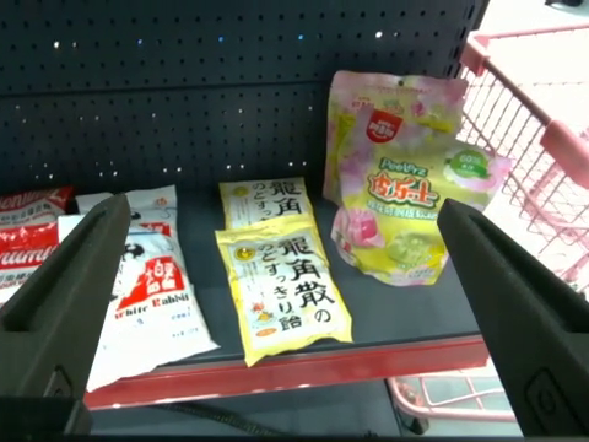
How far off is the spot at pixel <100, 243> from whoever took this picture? 10.3 centimetres
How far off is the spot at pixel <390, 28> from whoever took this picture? 50.5 centimetres
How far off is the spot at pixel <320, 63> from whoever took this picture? 51.9 centimetres
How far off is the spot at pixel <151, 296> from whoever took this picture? 42.2 centimetres
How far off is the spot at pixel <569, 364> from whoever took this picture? 7.9 centimetres
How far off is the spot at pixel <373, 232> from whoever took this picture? 48.9 centimetres
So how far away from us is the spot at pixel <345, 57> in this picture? 51.9 centimetres
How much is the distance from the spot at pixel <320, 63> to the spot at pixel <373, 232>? 22.4 centimetres
